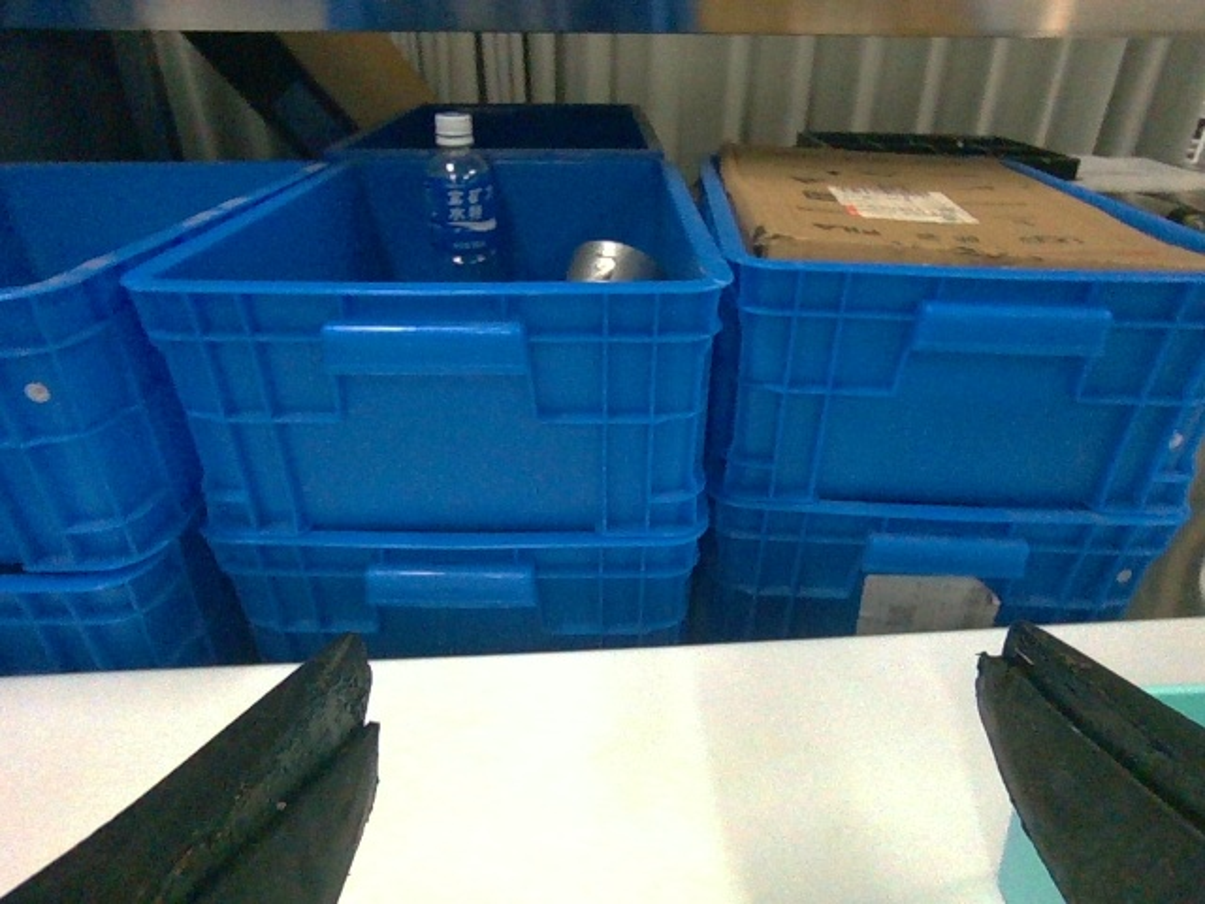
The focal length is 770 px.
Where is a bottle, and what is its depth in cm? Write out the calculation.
Location: (462, 193)
Edge pixels: (426, 199), (496, 195)
Apparent span = sqrt((496 - 426)^2 + (199 - 195)^2) = 70 px
Physical span ≈ 6.0 cm
Distance from the camera = focal length * physical span / apparent span = 770 * 6.0 / 70 = 66.0 cm
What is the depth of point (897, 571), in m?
0.501
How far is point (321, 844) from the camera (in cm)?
8.5
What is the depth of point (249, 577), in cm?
47.2
